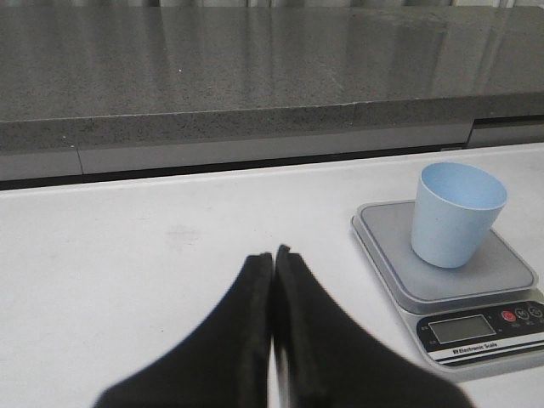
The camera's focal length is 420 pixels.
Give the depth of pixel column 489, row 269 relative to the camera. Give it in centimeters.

About 40.8 centimeters

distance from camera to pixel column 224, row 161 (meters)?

About 0.605 meters

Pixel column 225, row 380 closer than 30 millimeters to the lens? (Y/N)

N

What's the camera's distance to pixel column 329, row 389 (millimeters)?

About 58 millimeters

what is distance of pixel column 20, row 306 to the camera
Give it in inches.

About 15.5 inches

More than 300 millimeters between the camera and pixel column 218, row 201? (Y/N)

Y

